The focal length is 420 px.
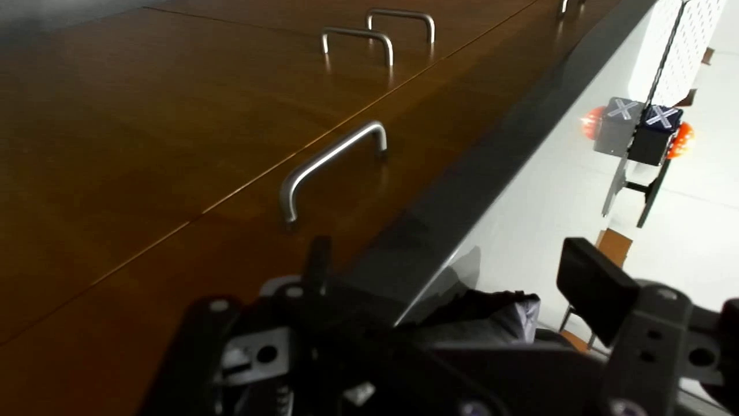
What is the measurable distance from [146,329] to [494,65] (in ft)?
1.321

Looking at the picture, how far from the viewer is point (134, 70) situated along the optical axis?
1.737 feet

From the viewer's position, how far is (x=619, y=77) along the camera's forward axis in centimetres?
48.1

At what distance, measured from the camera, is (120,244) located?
0.257m

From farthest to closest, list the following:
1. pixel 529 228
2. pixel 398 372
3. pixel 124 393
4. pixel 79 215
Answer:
pixel 529 228, pixel 79 215, pixel 124 393, pixel 398 372

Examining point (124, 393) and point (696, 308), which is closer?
point (696, 308)

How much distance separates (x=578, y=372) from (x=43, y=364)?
223mm

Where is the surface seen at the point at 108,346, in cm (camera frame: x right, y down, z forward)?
(-12.3, 6.5, 19.9)

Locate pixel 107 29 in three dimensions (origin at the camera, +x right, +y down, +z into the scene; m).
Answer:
(-0.457, -0.312, 0.739)

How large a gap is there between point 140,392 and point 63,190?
0.207 metres

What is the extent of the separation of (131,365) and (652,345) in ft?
0.652

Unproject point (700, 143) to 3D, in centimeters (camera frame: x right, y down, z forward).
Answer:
(273.4, -53.9, 351.7)

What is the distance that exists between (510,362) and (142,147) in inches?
13.99

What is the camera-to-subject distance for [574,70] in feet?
1.187

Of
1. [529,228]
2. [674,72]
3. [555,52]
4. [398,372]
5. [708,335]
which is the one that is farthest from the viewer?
[674,72]

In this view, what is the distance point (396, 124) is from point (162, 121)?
22.0cm

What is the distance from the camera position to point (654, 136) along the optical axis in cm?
96.9

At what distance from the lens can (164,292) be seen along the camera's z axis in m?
0.223

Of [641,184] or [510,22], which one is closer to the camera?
[510,22]

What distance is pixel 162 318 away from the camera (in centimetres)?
20.9

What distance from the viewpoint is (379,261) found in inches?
8.00

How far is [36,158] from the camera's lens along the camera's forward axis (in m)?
0.358

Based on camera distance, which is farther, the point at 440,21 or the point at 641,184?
the point at 641,184
